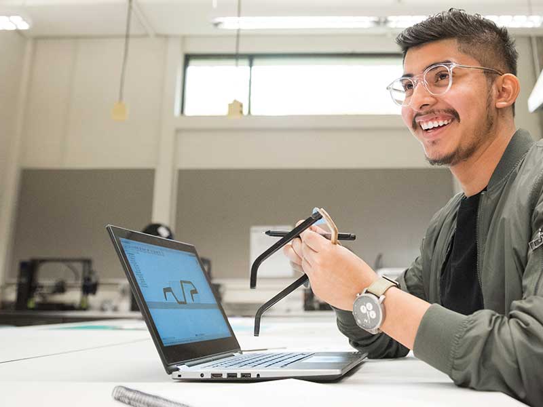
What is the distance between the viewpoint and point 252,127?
5.17m

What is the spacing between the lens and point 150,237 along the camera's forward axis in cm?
102

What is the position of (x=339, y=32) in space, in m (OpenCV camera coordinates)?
(0.71, -1.80, 5.27)

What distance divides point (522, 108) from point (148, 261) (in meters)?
5.04

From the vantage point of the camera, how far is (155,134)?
5.27m

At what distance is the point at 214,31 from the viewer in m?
5.28

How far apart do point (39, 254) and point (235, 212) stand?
1977mm

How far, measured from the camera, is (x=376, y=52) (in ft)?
17.4

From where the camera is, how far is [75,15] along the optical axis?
509 cm

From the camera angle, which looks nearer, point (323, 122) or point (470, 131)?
point (470, 131)

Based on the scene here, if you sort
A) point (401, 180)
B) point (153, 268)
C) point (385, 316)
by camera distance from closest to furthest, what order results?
point (385, 316) < point (153, 268) < point (401, 180)

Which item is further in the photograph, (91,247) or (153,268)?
(91,247)

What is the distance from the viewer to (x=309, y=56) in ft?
17.7

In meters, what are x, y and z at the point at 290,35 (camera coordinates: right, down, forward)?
(0.20, -1.78, 5.34)

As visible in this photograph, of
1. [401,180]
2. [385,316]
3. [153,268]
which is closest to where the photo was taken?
[385,316]

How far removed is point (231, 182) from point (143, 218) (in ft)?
3.06

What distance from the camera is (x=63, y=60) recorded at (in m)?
5.55

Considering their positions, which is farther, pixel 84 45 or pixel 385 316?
pixel 84 45

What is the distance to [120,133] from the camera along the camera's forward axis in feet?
17.4

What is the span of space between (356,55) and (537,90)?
142 inches

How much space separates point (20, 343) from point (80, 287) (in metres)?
3.64

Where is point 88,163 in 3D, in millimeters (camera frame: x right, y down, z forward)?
(-1868, -407, 5254)

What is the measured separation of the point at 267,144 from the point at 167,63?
1.39m
